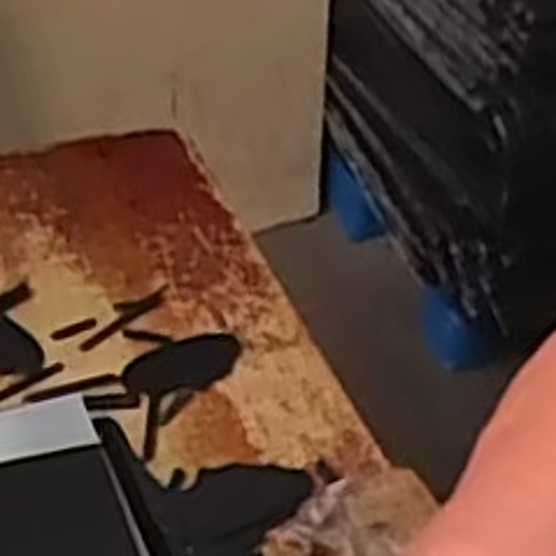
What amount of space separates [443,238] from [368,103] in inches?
9.76

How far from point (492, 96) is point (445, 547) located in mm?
1211

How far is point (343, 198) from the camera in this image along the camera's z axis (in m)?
1.907

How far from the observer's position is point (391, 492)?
1.652 ft

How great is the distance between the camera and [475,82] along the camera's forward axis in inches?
59.70

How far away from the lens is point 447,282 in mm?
1676

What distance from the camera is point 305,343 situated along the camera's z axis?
0.595m

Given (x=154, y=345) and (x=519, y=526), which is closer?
(x=519, y=526)

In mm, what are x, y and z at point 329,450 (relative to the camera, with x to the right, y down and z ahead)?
(21, 70, 545)

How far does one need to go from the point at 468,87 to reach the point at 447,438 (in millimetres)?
595

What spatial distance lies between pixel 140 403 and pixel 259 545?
0.295 ft

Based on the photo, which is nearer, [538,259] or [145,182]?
[145,182]

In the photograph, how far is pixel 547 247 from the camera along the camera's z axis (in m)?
1.623

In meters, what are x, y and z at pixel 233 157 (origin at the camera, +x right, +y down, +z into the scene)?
(-0.066, -0.180, 1.943)

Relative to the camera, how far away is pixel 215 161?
76.64 inches

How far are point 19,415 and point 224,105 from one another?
1.399 meters

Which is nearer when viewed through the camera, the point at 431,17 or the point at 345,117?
the point at 431,17

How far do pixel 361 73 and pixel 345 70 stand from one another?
70 millimetres

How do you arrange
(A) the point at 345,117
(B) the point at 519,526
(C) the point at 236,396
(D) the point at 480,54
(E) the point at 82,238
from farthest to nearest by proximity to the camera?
(A) the point at 345,117 → (D) the point at 480,54 → (E) the point at 82,238 → (C) the point at 236,396 → (B) the point at 519,526

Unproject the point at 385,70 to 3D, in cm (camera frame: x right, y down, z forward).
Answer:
(14.0, -27.0, 170.5)

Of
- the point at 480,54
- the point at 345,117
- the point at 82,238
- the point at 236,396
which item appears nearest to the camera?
the point at 236,396

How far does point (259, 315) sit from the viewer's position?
0.605 m

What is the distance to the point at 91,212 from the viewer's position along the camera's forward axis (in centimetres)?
65.5
